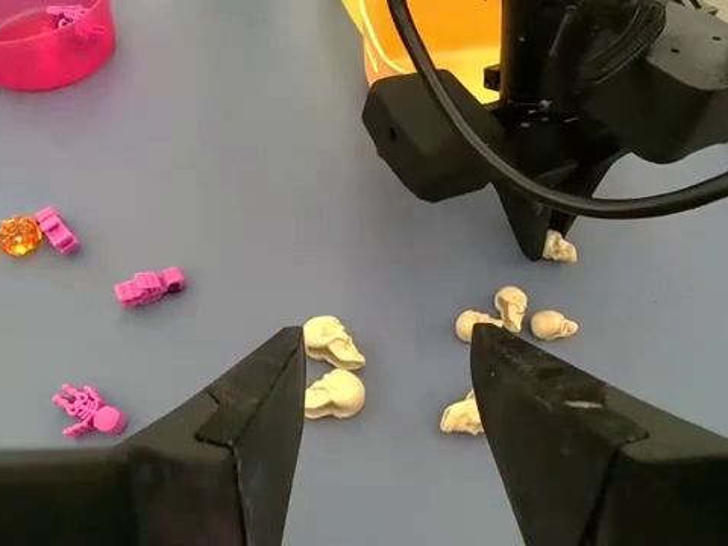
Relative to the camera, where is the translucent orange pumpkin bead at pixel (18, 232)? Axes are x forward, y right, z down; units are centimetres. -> (27.3, -17.9, -2.2)
